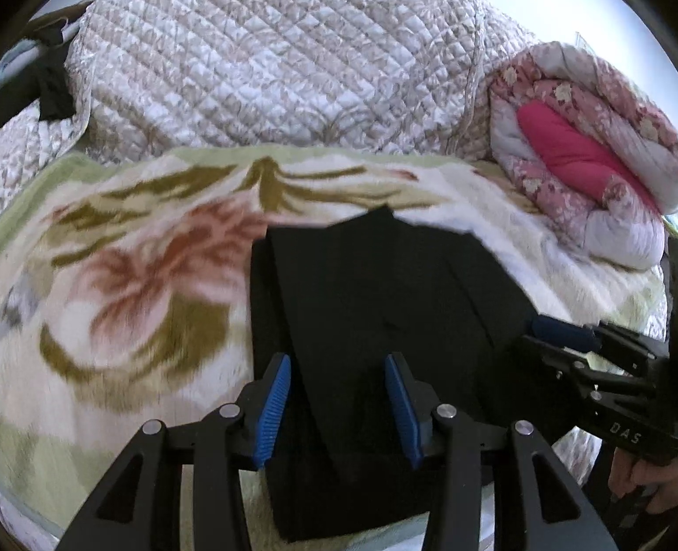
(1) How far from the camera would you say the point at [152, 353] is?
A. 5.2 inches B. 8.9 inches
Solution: A. 5.2 inches
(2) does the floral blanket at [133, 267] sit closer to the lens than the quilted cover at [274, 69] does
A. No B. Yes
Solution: B. Yes
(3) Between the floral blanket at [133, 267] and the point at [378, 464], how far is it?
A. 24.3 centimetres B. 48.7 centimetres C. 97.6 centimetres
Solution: A. 24.3 centimetres
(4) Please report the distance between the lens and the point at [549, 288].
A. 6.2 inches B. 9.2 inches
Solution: B. 9.2 inches
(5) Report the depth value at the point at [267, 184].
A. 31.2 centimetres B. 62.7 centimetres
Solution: A. 31.2 centimetres
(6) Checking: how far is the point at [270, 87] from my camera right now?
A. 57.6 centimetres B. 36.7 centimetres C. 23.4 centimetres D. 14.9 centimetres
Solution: B. 36.7 centimetres
